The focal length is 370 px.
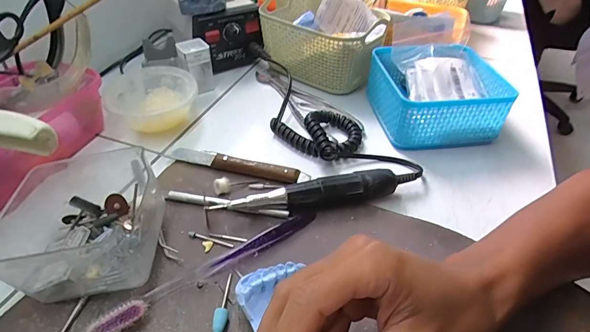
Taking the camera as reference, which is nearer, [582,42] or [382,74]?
[382,74]

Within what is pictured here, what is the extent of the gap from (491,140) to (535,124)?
6.7 cm

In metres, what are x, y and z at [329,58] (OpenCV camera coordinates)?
(0.042, -0.134, 0.456)

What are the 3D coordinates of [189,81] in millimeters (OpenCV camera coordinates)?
(-126, -101, 440)

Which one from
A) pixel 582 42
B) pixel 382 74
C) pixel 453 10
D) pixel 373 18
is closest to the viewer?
pixel 382 74

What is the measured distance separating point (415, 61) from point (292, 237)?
262mm

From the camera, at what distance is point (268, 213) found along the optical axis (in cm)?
33.3

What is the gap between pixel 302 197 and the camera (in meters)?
0.33

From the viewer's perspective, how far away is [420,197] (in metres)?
0.36

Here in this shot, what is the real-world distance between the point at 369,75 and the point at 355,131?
0.350ft

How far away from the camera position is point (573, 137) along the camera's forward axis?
1.80 metres

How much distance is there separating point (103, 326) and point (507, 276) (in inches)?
10.14

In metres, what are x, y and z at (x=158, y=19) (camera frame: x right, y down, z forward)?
(-0.235, -0.252, 0.634)

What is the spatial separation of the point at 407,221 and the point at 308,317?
0.19 meters

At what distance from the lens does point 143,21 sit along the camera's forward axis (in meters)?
0.63

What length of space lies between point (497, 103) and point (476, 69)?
0.09 m

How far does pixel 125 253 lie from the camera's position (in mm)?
277

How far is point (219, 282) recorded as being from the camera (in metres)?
0.28

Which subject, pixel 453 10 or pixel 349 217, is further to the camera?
pixel 453 10

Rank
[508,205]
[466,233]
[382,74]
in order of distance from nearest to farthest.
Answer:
[466,233]
[508,205]
[382,74]

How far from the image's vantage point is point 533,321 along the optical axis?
0.870 feet

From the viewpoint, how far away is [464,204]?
1.156 ft

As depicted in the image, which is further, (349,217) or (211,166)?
(211,166)
